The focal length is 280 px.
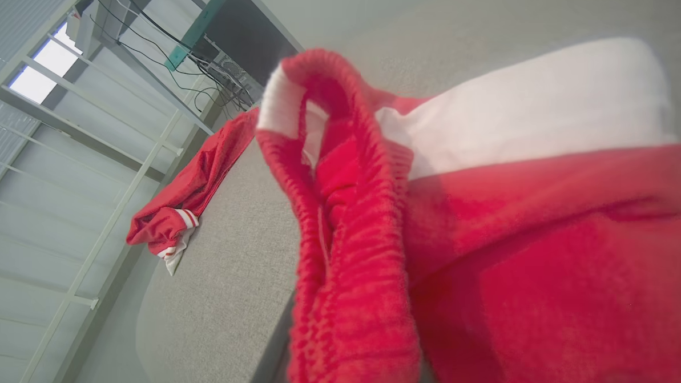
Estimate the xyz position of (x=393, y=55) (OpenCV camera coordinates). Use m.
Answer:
(0.056, -0.144, 0.296)

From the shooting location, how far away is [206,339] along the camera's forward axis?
0.246 m

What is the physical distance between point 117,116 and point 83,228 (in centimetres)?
68.4

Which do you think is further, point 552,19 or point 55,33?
point 55,33

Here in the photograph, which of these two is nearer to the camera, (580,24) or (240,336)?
(580,24)

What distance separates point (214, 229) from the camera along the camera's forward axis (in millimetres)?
335

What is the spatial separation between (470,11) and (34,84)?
205.2 cm

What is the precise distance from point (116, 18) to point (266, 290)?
1.127 m

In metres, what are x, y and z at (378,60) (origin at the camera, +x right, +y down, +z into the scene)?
(0.042, -0.146, 0.312)

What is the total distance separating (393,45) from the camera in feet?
1.035

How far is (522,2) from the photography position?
0.216 m

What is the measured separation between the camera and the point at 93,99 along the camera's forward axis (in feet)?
5.170

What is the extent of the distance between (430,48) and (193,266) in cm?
34.5

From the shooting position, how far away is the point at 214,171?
1.280ft

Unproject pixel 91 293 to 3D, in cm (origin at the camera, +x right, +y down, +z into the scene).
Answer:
(-142.7, 58.2, 157.8)

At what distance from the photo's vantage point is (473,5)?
262 millimetres

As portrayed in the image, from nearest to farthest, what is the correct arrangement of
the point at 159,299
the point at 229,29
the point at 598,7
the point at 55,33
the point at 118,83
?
1. the point at 598,7
2. the point at 159,299
3. the point at 229,29
4. the point at 55,33
5. the point at 118,83

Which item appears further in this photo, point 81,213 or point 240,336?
point 81,213

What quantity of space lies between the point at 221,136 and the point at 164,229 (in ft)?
0.477

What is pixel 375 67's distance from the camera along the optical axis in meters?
0.304

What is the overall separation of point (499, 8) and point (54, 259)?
7.079 feet

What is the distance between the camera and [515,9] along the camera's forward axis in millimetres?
215

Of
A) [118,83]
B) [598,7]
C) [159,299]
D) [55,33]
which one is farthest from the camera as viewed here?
[118,83]
